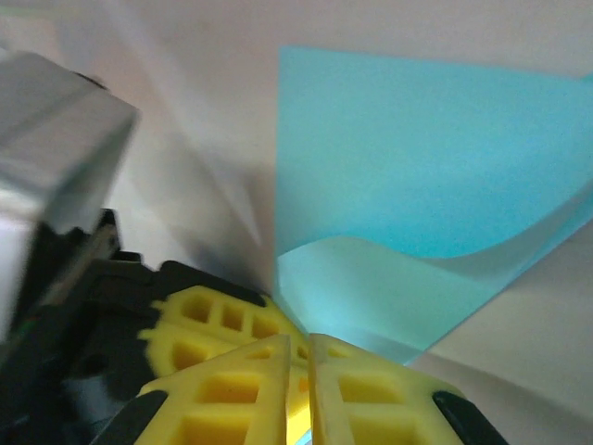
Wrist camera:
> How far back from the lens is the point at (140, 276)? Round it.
The point at (140, 276) sits about 12 cm away.
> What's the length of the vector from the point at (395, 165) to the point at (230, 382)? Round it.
Around 6 cm.
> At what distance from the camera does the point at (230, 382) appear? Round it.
Around 7 cm.
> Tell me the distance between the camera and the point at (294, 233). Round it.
The point at (294, 233) sits about 12 cm away.
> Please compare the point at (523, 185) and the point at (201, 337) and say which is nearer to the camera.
the point at (523, 185)
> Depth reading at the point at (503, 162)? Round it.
The point at (503, 162) sits about 7 cm away.
